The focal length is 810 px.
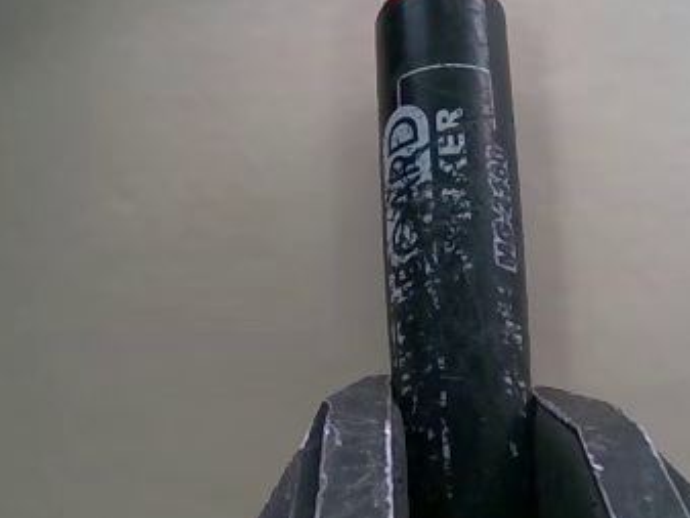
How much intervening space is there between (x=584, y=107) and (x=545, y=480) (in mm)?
62

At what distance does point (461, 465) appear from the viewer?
8.5 cm

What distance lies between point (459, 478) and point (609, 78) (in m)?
0.07

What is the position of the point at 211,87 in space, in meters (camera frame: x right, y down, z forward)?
(-0.021, -0.027, 0.130)

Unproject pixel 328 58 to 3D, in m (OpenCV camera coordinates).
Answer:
(-0.002, -0.031, 0.130)

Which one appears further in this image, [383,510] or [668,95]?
[668,95]

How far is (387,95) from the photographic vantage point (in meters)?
0.11

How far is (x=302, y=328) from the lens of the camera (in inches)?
4.49

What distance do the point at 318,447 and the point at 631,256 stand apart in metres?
0.06

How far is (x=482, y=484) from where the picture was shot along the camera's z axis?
0.277ft

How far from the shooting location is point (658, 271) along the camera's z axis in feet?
0.37

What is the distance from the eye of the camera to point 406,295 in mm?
96

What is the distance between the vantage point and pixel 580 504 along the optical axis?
0.07 m

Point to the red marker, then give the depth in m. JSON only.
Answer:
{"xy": [455, 299], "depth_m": 0.093}

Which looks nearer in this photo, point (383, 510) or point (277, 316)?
point (383, 510)

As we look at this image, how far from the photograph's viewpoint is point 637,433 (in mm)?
77
